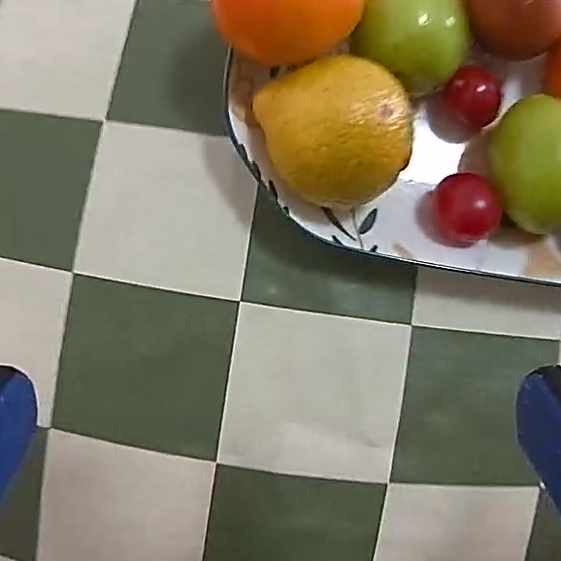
> Sweeping your eyes left to right across the picture, which one do you see second, the small red tomato at [465, 206] or the yellow fruit at [336, 122]?
The small red tomato.
> If you walked around to the far side and faced the camera, would the yellow fruit at [336, 122] be on your right or left relative to the small red tomato at [465, 206]?
Right.
> To fill a windowsill from end to end, which would you need a greater number of, the small red tomato at [465, 206] or the yellow fruit at [336, 122]?
The small red tomato.
> Which of the yellow fruit at [336, 122] or the small red tomato at [465, 206] would leave less free room in a box after being packed?
The yellow fruit.
